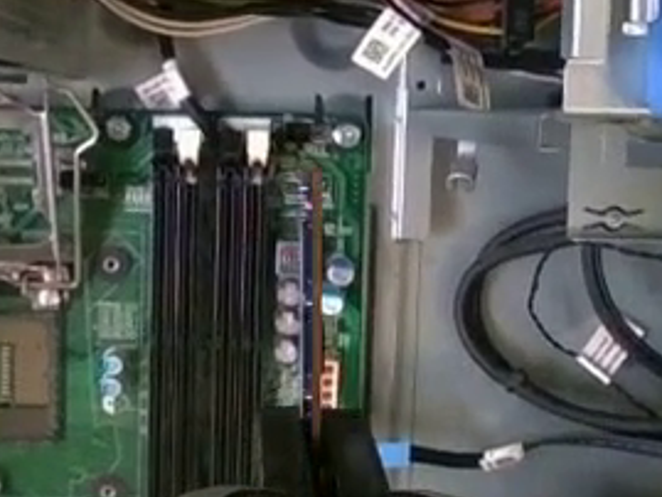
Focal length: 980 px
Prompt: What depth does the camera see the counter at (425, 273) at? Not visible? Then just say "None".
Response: None

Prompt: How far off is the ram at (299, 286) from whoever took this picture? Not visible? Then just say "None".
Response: The depth is 30.6cm.

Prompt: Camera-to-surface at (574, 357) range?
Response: Somewhere near 33.3cm.

